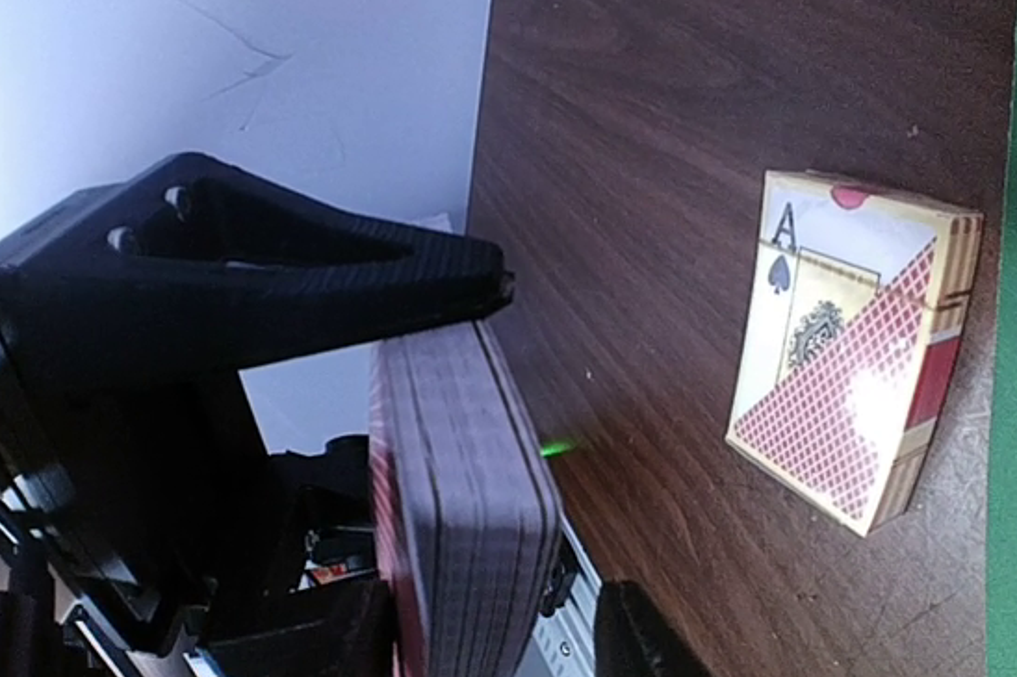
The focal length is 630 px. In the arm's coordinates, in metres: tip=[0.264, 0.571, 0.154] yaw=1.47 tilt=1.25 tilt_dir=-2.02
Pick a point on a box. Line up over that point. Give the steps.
Box: pixel (867, 268)
Where the gripper would land: (496, 614)
Error right in the picture ≈ -0.019 m (as if seen from straight overhead; perspective puts the point's pixel right of the landing spot)
Error up in the picture ≈ 0.051 m
Picture right, in the arm's axes = (cos(yaw), sin(yaw)) = (cos(1.47), sin(1.47)) = (0.101, 0.995)
Picture up, in the arm's axes = (-sin(yaw), cos(yaw)) = (-0.995, 0.101)
Move = error right · picture right + error up · picture up = -0.019 · (0.101, 0.995) + 0.051 · (-0.995, 0.101) = (-0.053, -0.014) m
Goal = tip + move = (0.264, 0.571) + (-0.053, -0.014) = (0.211, 0.557) m
Length of the move = √((-0.053)² + (-0.014)²) = 0.055 m
Lined up before the move (within 0.02 m)? 0.055 ≥ 0.02, so no
